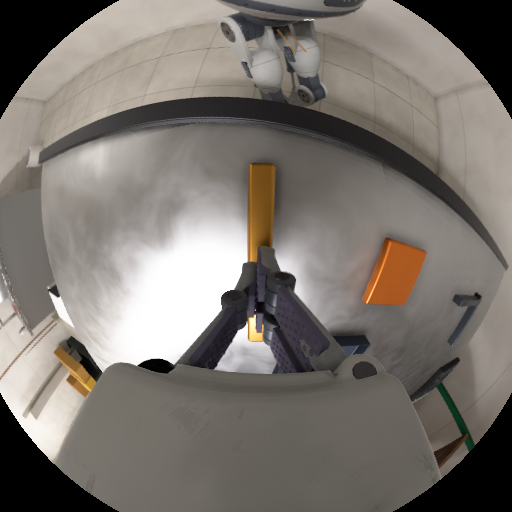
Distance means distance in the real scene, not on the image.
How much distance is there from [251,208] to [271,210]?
1.6 cm

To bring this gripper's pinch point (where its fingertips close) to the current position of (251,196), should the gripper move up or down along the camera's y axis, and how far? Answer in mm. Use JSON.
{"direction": "up", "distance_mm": 66}

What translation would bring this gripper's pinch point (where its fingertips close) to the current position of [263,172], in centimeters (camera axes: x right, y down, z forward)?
(0.5, -8.5, -0.2)

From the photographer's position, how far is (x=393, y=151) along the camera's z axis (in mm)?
117

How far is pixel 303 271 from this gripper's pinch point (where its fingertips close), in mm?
70

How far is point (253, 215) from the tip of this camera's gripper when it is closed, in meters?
0.053

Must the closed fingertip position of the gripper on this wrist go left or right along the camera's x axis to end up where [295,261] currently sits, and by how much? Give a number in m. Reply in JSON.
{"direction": "right", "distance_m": 0.039}

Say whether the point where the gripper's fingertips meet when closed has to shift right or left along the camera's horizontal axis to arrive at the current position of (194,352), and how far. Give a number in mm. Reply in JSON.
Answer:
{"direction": "left", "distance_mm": 24}

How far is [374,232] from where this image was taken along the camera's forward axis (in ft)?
0.528

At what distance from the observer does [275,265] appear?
103 mm

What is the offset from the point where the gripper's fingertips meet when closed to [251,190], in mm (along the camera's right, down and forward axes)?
(-5, -71, 4)

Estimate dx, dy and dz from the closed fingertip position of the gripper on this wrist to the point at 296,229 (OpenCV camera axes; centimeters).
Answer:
(3.8, -4.4, 3.4)

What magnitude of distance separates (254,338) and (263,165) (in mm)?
179

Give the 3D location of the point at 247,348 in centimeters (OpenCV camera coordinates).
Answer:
(-1.2, 13.0, 22.3)

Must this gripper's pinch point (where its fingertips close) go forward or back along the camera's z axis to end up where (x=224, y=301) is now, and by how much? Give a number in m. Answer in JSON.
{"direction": "back", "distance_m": 0.042}

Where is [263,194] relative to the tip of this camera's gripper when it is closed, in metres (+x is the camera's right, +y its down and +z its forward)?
(0.005, -0.068, 0.005)

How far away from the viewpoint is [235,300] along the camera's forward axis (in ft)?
0.289

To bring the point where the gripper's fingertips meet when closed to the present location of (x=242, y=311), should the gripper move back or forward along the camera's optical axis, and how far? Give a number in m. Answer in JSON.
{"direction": "back", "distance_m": 0.040}

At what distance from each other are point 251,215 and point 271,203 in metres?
0.019

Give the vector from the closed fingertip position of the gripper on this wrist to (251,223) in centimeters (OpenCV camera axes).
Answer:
(-0.5, -4.5, 1.3)
